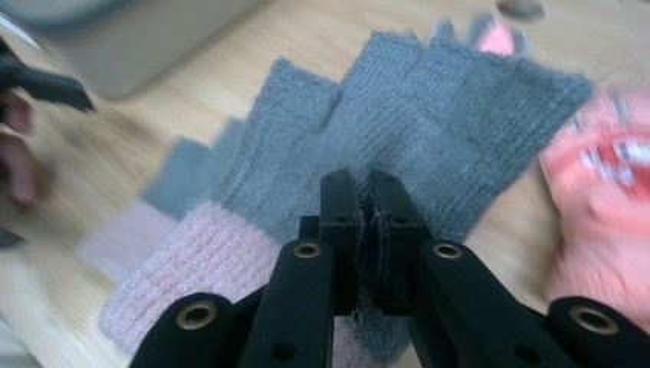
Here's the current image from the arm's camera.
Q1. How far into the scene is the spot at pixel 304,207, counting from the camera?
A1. Around 152 millimeters

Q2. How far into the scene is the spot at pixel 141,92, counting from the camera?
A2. Around 323 millimeters

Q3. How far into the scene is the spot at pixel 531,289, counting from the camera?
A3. Around 208 millimeters

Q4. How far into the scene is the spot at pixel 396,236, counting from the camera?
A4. Around 74 millimeters

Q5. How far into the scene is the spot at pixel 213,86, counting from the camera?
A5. Around 324 millimeters

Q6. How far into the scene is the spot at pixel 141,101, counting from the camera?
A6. Around 317 millimeters

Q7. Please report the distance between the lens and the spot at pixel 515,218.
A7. Around 234 millimeters

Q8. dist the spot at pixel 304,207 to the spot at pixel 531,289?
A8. Around 160 millimeters

